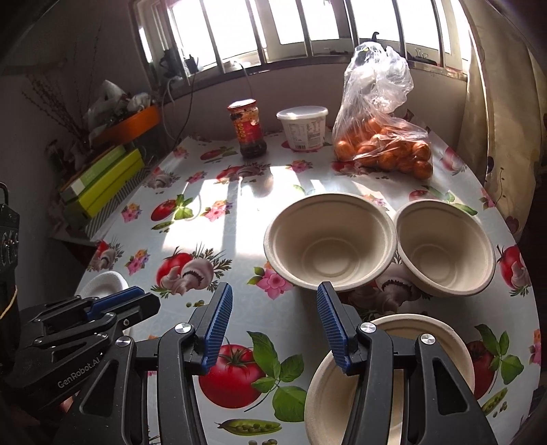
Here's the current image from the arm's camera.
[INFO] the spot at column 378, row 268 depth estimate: 6.2 inches.
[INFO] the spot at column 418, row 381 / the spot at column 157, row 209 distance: 19.3 inches.
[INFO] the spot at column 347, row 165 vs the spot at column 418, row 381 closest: The spot at column 418, row 381.
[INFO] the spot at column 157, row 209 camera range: 16.3 inches.
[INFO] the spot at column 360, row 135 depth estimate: 14.0 inches.
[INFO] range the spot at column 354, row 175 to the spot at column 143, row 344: 15.0 inches.
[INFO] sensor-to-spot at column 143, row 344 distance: 2.6 inches.
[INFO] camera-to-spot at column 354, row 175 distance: 13.8 inches.
